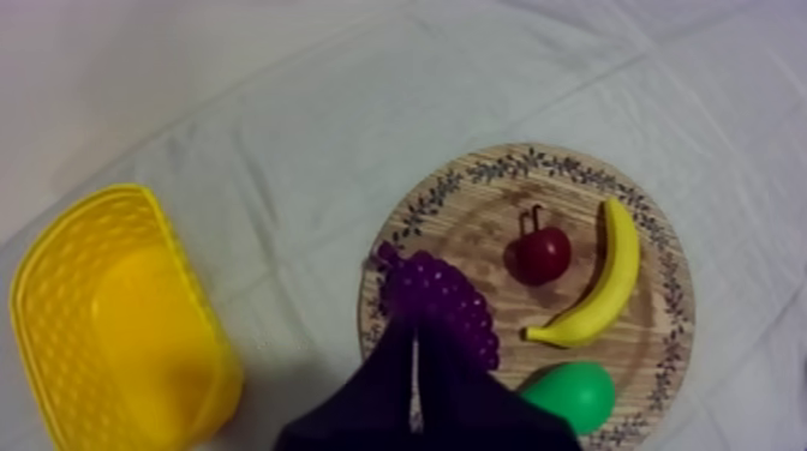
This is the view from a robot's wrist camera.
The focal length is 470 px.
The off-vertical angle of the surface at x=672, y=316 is 82 degrees.
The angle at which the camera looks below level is 72 degrees.
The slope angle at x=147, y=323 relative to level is 1 degree.
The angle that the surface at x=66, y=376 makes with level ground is 83 degrees.
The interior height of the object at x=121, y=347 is 11.0 centimetres.
